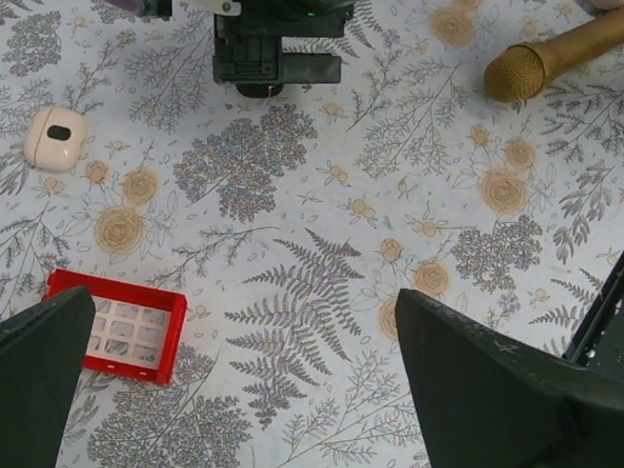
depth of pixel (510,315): 17.2 inches
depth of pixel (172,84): 17.8 inches
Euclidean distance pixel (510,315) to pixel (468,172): 4.9 inches
